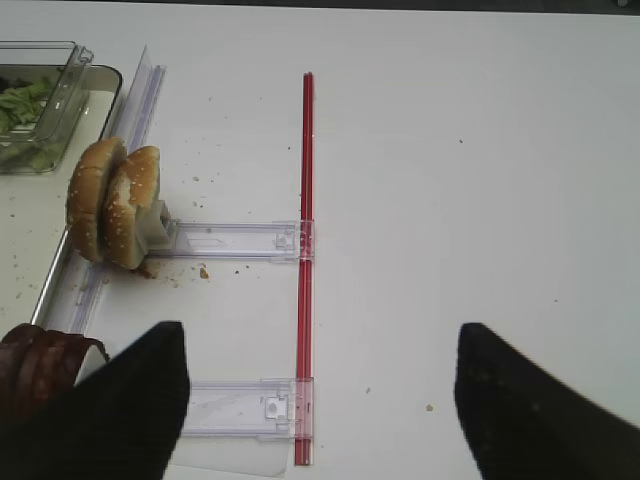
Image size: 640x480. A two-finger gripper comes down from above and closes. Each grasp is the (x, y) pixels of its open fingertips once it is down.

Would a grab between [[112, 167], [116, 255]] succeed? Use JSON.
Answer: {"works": false, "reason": "finger_hits_object"}

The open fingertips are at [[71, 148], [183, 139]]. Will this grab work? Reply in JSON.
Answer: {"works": false, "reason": "slips"}

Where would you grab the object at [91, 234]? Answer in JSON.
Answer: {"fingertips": [[58, 198], [181, 187]]}

